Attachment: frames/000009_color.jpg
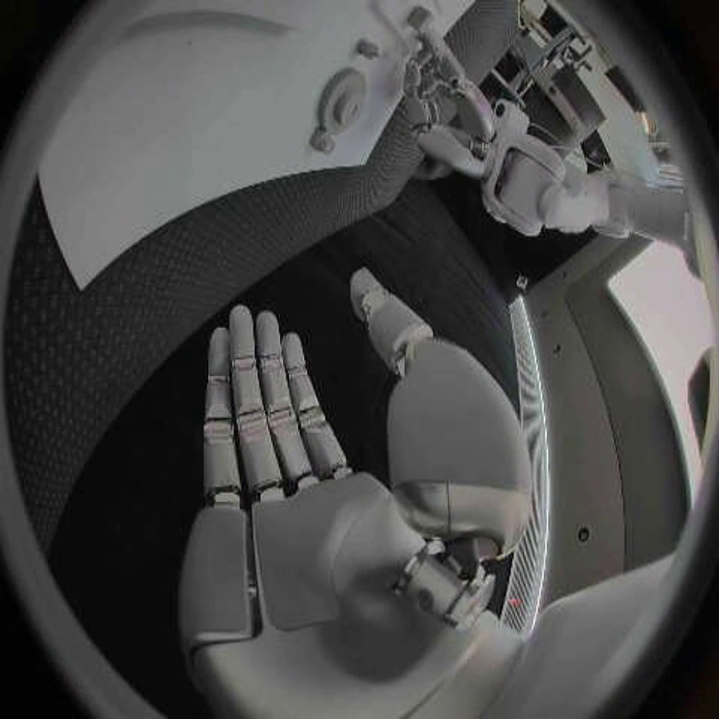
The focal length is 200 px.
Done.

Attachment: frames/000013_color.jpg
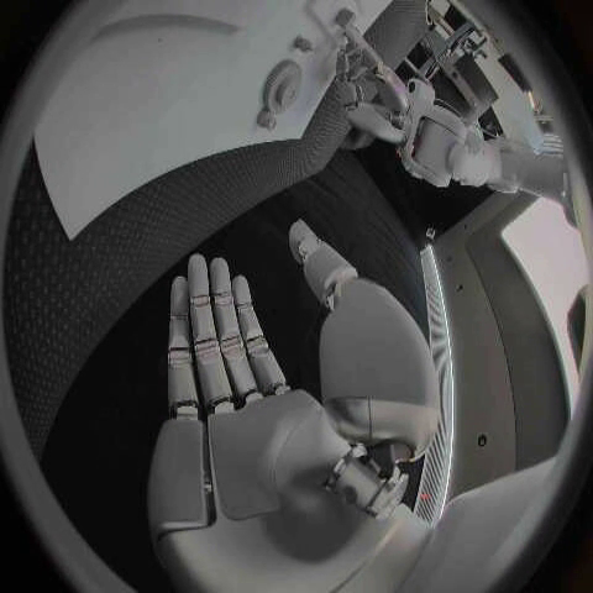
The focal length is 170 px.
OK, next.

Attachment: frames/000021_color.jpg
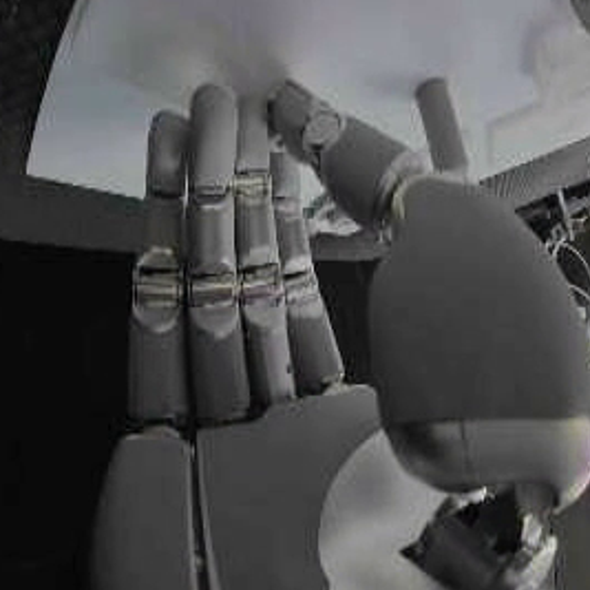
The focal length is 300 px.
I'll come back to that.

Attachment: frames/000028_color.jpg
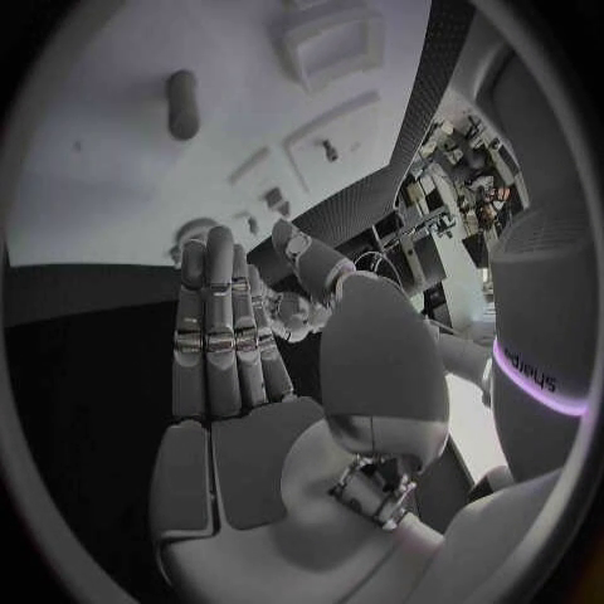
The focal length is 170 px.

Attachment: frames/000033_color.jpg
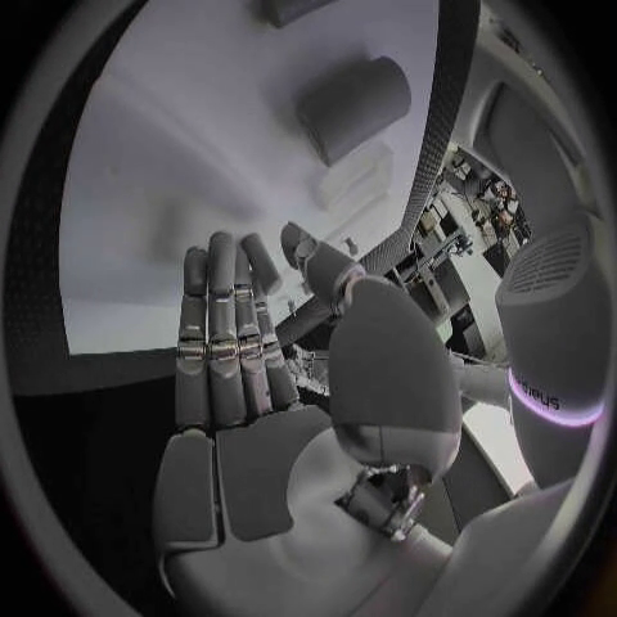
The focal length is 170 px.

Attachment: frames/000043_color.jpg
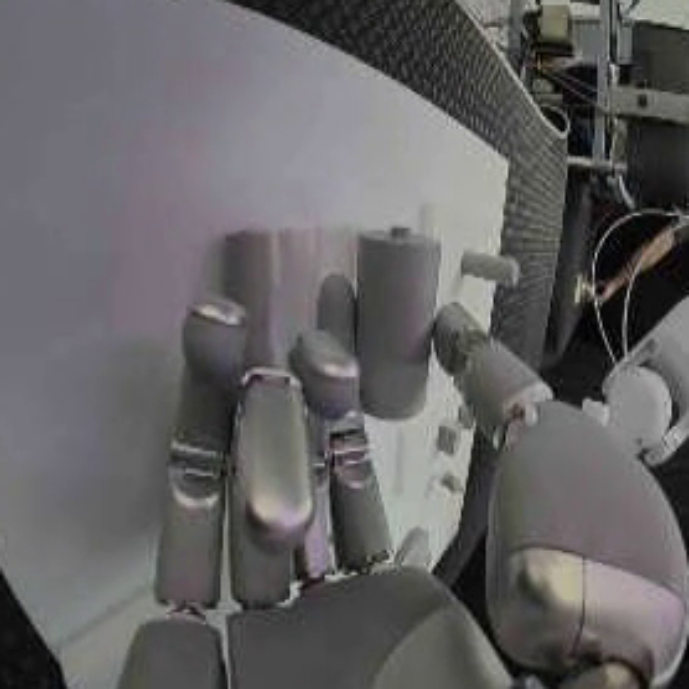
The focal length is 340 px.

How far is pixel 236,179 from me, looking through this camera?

Approximately 11.5 centimetres.

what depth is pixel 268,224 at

I'd estimate 12.8 centimetres.

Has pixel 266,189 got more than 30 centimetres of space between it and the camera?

no

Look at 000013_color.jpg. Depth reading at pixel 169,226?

It's about 17.5 centimetres away.

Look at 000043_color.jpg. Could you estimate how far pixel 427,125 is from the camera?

The depth is 18.6 centimetres.

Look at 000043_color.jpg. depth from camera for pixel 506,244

It's 33.2 centimetres away.

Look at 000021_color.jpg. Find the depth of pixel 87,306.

Approximately 27.2 centimetres.

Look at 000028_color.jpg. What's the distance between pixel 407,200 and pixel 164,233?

Around 153.3 centimetres, point to point.

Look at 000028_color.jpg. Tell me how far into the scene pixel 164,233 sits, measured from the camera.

It's 16.1 centimetres away.

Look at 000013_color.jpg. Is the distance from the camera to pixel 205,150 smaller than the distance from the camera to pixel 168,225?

yes

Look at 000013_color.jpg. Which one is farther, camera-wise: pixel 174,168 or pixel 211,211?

Pixel 211,211 is farther.

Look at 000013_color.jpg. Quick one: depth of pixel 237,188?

Estimated at 26.1 centimetres.

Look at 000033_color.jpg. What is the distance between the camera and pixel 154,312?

I'd say 13.2 centimetres.

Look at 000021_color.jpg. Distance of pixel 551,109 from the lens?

About 15.5 centimetres.

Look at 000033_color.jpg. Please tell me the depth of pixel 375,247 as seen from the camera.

Roughly 35.0 centimetres.

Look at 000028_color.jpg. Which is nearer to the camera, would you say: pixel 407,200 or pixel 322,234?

Pixel 322,234 is closer.

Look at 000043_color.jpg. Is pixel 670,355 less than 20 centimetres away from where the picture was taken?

no

